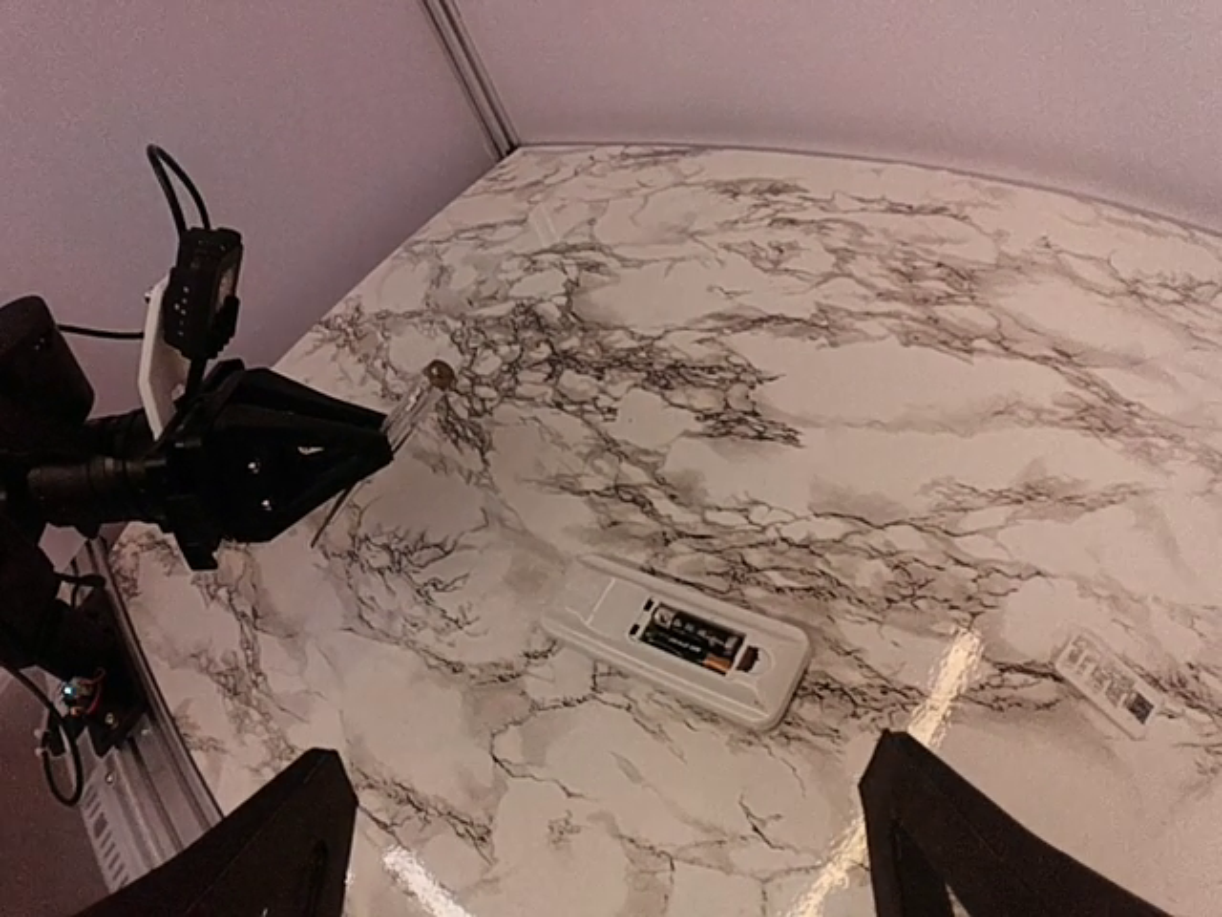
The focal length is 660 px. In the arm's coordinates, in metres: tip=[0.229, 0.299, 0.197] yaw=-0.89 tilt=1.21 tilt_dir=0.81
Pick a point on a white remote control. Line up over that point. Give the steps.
White remote control: at (722, 658)
Where the gripper would land: (755, 872)
Gap right in the picture ≈ -0.003 m
Gap up in the picture ≈ 0.094 m
Picture right, in the arm's axes = (cos(yaw), sin(yaw)) = (cos(-0.89), sin(-0.89)) = (0.629, -0.777)
Picture up, in the arm's axes = (-sin(yaw), cos(yaw)) = (0.777, 0.629)
Move = gap right · picture right + gap up · picture up = -0.003 · (0.629, -0.777) + 0.094 · (0.777, 0.629) = (0.071, 0.061) m
New position = tip + move = (0.229, 0.299) + (0.071, 0.061) = (0.300, 0.360) m
Distance to move = √(0.071² + 0.061²) = 0.094 m
Lined up before moving (within 0.02 m)? 0.094 ≥ 0.02, so no
